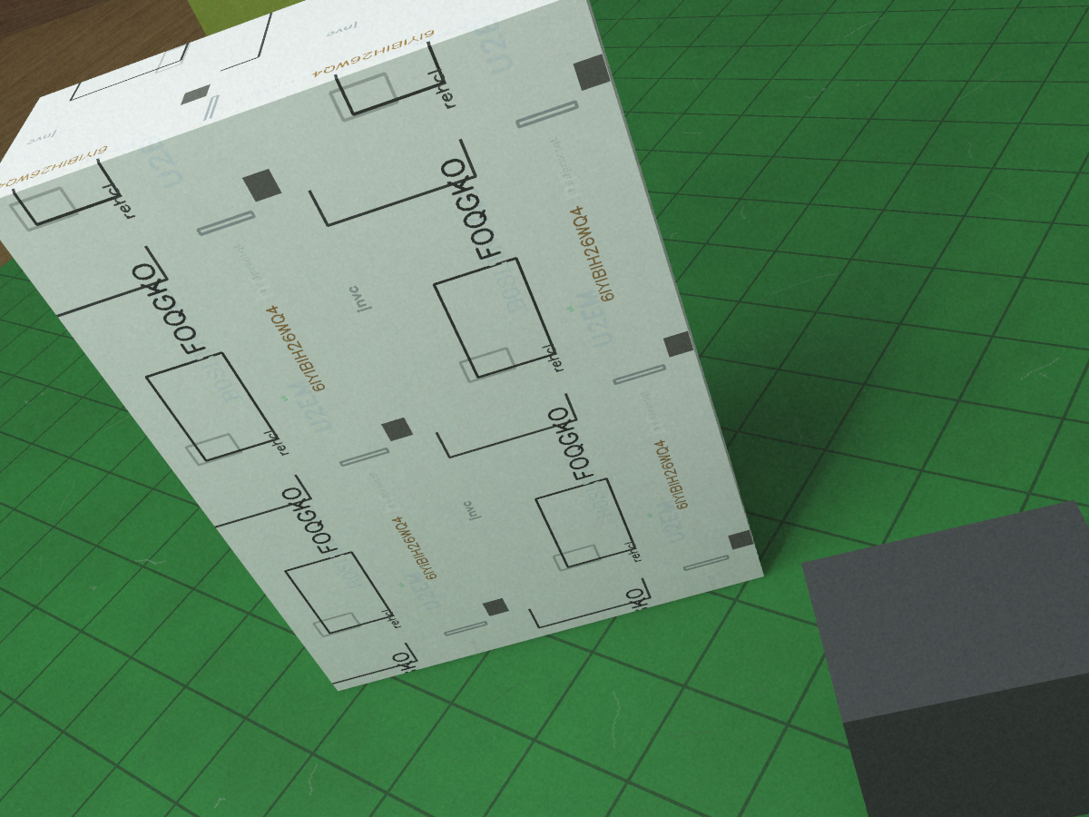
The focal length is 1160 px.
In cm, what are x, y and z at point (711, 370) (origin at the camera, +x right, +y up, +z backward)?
(6.8, 1.5, -47.3)

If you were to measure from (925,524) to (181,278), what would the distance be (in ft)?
0.805

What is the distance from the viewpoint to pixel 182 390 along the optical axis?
32.0cm

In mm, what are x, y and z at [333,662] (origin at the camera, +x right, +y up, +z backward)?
(-73, -87, -400)

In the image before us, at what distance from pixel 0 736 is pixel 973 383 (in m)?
0.392

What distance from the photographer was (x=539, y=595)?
1.264ft

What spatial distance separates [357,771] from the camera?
383mm

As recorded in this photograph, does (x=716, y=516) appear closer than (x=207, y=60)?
No

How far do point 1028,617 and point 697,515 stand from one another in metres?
0.114

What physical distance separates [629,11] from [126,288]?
1.776 ft

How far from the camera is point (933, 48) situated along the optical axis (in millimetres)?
603

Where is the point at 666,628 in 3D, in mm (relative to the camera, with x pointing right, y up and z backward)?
(41, -73, -385)

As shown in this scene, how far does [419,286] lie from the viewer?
0.304m

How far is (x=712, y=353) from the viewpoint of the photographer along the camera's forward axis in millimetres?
481

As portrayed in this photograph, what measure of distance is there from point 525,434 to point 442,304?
52 mm

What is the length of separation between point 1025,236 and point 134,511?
40.4cm

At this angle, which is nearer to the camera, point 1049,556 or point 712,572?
point 1049,556

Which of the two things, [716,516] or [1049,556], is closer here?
[1049,556]

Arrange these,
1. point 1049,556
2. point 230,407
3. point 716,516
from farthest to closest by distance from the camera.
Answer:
point 716,516 → point 230,407 → point 1049,556

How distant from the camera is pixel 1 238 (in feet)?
0.939

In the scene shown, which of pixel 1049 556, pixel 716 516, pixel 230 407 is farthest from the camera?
pixel 716 516

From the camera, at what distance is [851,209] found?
1.717 feet

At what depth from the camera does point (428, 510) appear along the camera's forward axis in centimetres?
35.7
